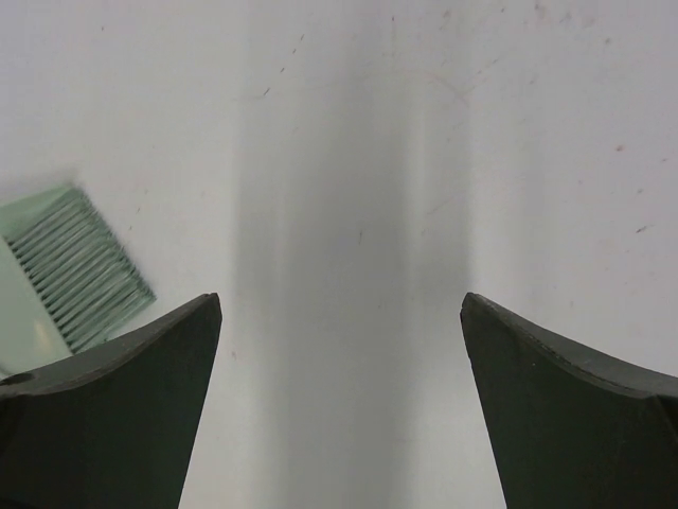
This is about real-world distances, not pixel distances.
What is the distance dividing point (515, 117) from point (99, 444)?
0.851ft

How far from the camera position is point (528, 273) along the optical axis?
9.42 inches

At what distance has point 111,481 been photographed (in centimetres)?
8.1

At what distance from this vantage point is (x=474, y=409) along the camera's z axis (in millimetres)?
238

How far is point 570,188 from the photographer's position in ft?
0.785

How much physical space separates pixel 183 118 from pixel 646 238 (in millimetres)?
310

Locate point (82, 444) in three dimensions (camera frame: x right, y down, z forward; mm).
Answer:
(-46, 33, 72)

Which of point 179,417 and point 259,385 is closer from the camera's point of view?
point 179,417

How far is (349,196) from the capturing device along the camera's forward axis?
26.8cm

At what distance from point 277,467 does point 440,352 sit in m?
0.126

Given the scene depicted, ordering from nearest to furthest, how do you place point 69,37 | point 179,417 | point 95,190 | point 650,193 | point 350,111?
point 179,417
point 650,193
point 350,111
point 95,190
point 69,37

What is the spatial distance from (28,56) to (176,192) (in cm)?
19.4

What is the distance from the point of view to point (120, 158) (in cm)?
31.3

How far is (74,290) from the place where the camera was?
30.6cm

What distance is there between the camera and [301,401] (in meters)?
0.261

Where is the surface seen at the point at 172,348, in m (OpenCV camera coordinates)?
(-0.045, 0.024, 0.108)

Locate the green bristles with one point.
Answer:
[74,265]

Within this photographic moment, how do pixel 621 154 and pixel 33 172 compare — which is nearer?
pixel 621 154
